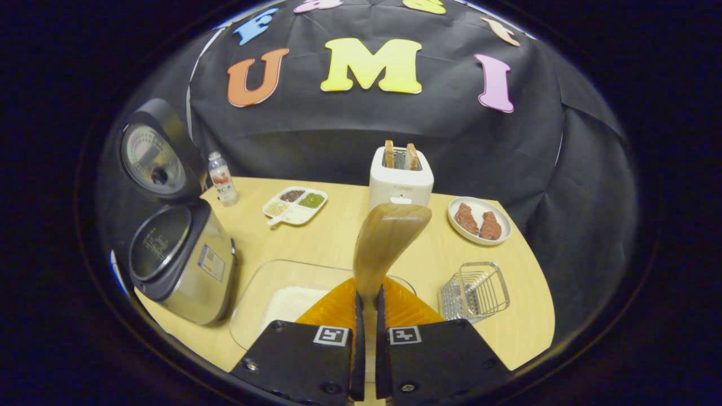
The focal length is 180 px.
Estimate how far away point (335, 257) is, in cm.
36.2
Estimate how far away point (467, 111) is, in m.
0.50
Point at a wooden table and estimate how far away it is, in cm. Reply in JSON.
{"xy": [338, 237], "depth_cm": 41.4}
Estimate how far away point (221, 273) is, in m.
0.22
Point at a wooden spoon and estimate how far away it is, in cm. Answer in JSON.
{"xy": [389, 237], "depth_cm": 8.6}
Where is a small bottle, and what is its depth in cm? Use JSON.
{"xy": [221, 179], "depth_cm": 41.7}
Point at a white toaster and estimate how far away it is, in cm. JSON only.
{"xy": [400, 180], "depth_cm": 32.1}
